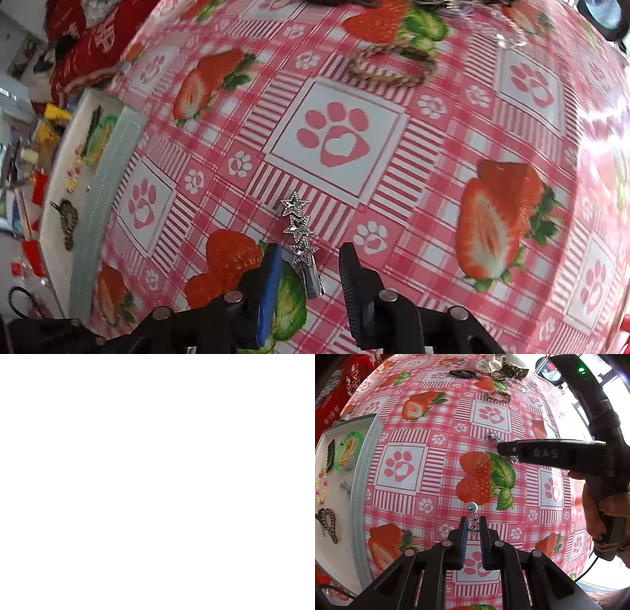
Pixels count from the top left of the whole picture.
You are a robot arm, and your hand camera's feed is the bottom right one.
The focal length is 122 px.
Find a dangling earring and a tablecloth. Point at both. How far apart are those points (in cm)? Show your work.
Dangling earring: pixel (473, 519), depth ~ 12.6 cm
Tablecloth: pixel (405, 466), depth ~ 14.4 cm
Difference across the image ~ 11.1 cm
Depth difference = 14.4 - 12.6 = 1.8 cm
Distance = sqrt(difference across the image**2 + depth difference**2) = sqrt(11.1**2 + 1.8**2) = 11.2 cm
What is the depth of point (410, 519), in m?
0.135
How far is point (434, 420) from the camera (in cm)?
16.3
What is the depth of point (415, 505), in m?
0.140
